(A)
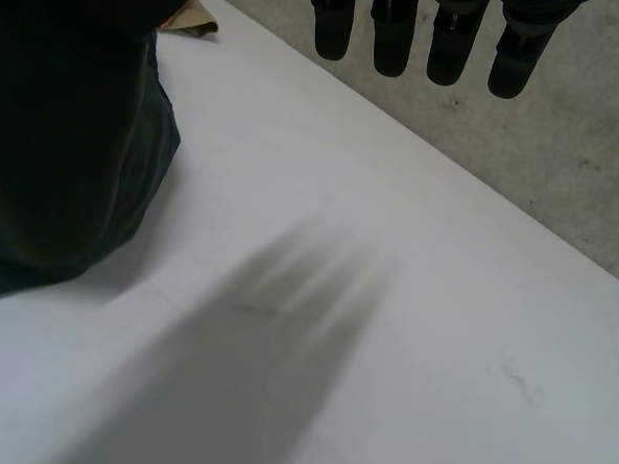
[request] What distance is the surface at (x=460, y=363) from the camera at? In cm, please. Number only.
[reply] 30.8
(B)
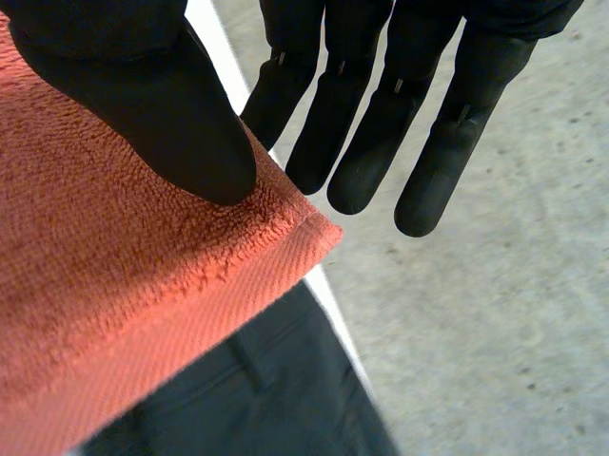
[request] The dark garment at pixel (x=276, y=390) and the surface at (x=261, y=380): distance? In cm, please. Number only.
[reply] 1.0
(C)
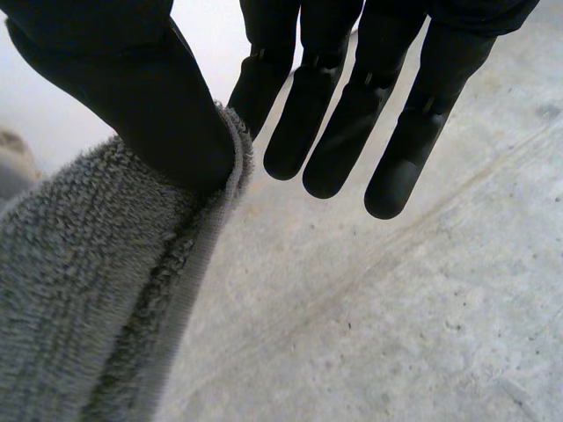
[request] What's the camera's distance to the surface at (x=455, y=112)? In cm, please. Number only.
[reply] 80.5
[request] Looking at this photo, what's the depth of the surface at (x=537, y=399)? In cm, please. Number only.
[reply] 52.1
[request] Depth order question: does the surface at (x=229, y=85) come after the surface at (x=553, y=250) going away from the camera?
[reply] yep
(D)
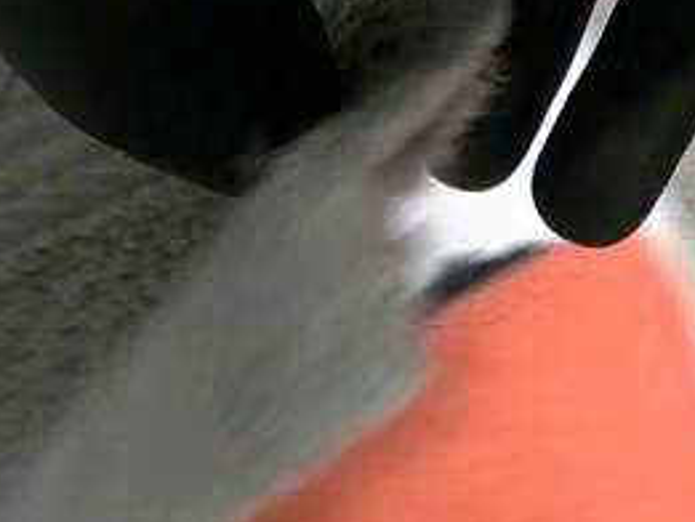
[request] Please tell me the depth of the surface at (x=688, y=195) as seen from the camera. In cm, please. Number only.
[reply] 61.7
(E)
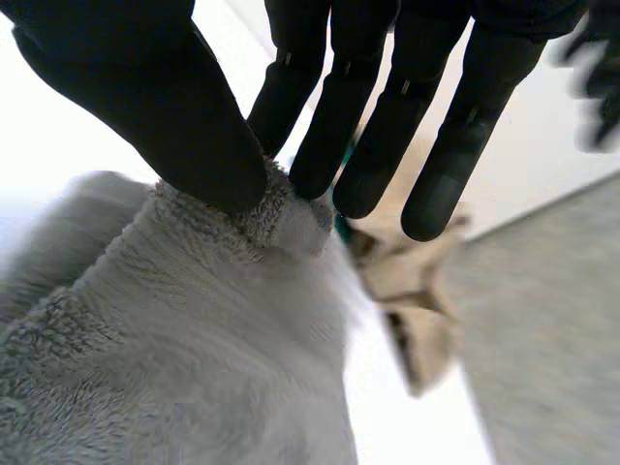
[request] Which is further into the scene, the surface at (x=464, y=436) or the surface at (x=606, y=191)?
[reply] surface at (x=606, y=191)
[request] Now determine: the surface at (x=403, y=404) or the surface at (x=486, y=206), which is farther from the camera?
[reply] surface at (x=486, y=206)
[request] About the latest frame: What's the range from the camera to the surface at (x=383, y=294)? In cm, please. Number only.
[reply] 42.3
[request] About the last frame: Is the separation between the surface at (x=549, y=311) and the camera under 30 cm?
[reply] nope
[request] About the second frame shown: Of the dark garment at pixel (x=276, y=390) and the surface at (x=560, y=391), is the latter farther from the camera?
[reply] yep
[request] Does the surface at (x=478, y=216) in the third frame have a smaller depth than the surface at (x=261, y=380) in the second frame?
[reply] nope
